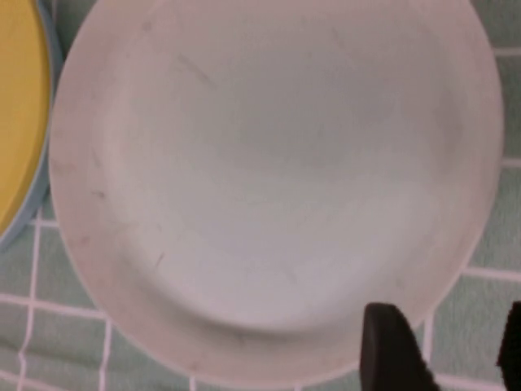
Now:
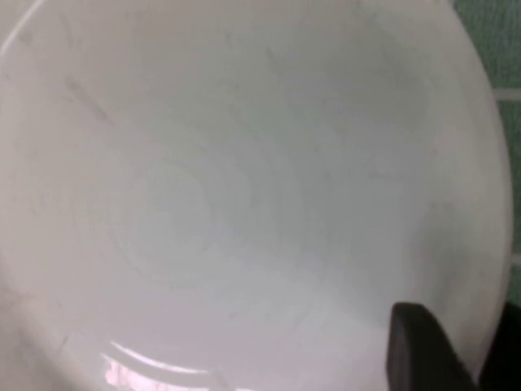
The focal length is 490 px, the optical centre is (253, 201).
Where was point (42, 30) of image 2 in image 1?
[150, 31]
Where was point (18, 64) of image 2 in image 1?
[127, 56]
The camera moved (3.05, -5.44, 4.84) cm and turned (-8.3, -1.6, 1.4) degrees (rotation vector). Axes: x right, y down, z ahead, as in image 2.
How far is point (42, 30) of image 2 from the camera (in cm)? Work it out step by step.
Same point in image 1: (150, 31)
Lens distortion: small
Corrected for the turn = (150, 31) rotated by (8.3, 1.6, -1.4) degrees = (153, -49)
Parallax in x = 153 − 42 = 111 px
Pixels from centre = 153 − 253 = -100 px
Depth = (focal length × move right − pixels from centre × move ahead) ÷ parallax = (490 × 3.05 − (-100) × 4.84) ÷ 111 = (1494.5 − (-484)) ÷ 111 = 1978.5 ÷ 111 = 17.8 cm
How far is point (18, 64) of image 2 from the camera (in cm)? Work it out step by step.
Same point in image 1: (127, 56)
Lens distortion: small
Corrected for the turn = (127, 56) rotated by (8.3, 1.6, -1.4) degrees = (130, -21)
Parallax in x = 130 − 18 = 112 px
Pixels from centre = 130 − 253 = -123 px
Depth = (focal length × move right − pixels from centre × move ahead) ÷ parallax = (490 × 3.05 − (-123) × 4.84) ÷ 112 = (1494.5 − (-595.32)) ÷ 112 = 2089.82 ÷ 112 = 18.7 cm
